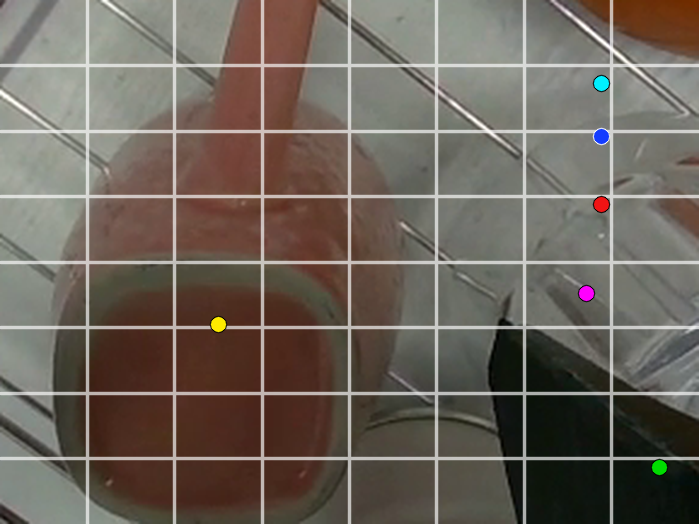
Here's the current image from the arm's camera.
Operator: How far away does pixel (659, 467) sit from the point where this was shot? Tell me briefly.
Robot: The depth is 9.2 centimeters.
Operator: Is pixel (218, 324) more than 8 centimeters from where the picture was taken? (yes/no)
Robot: yes
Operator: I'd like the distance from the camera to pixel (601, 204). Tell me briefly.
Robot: Estimated at 17.6 centimeters.
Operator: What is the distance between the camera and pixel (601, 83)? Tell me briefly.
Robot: Roughly 23.5 centimeters.
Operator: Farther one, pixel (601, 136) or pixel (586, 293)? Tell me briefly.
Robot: Pixel (601, 136), I'd say.
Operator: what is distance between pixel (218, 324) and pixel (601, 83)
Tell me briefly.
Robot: I get 14.2 centimeters.
